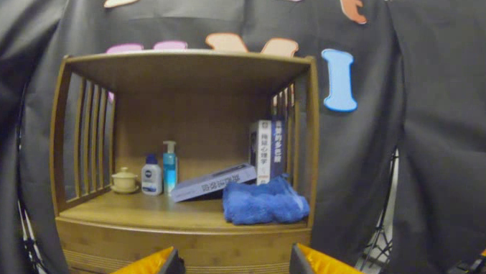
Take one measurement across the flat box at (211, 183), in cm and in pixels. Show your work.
True size ≈ 23.8 cm
Edge pixels: (173, 195), (255, 170)
Size in the image = sqrt((255 - 173)^2 + (195 - 170)^2) = 86 px
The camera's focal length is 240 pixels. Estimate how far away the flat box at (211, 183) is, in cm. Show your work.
Depth = focal length * true size / size in the image = 240 * 23.8 / 86 = 66.4 cm
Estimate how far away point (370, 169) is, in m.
0.960
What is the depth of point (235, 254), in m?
0.434
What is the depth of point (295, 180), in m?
0.560
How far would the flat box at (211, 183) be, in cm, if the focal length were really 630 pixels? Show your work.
Depth = focal length * true size / size in the image = 630 * 23.8 / 86 = 174.3 cm
